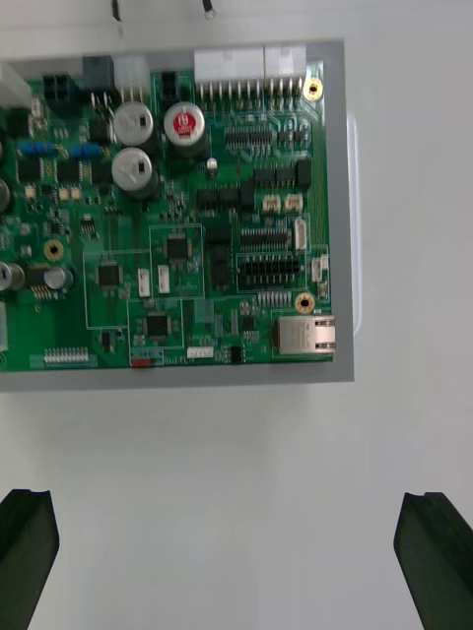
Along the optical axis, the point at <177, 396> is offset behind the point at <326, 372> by 14.8 cm.
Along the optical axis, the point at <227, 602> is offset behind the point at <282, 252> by 14.6 cm.
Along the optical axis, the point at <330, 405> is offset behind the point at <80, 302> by 13.8 cm.
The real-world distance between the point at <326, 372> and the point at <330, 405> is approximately 15.5 cm.
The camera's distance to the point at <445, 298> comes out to 32.0 cm.
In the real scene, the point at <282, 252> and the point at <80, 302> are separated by 10.0 cm, point to point.
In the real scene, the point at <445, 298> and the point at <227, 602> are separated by 31.8 cm, point to point.
